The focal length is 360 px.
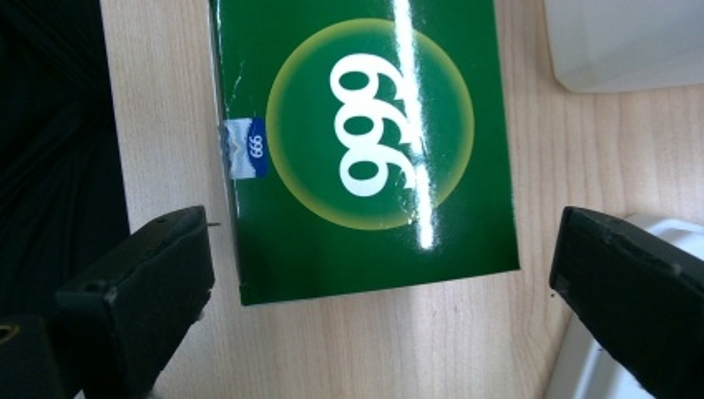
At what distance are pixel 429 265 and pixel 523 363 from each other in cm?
12.2

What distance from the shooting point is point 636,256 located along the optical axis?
0.068 m

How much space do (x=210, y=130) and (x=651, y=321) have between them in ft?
0.532

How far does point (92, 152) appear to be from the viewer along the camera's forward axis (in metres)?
0.260

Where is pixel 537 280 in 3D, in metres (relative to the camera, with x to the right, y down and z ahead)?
(0.091, 0.040, 0.177)

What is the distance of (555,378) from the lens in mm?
177

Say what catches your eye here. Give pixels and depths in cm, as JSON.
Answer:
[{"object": "glossy green cardboard box", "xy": [366, 150], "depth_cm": 9.3}, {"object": "pale wooden table", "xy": [415, 341], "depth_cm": 17.2}]

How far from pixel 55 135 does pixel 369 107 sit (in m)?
0.274

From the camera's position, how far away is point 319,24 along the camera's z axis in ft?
0.301

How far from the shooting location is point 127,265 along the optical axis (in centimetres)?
6.3

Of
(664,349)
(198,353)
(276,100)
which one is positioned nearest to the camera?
(664,349)

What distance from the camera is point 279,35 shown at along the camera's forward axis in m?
0.091

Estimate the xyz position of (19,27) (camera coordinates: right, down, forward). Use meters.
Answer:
(-0.233, -0.121, 0.253)

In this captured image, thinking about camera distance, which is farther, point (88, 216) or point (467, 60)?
point (88, 216)

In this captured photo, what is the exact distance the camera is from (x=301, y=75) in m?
0.092

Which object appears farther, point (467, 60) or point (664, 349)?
point (467, 60)

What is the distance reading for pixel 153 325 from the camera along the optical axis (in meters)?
0.067

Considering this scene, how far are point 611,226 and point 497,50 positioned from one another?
5.2cm
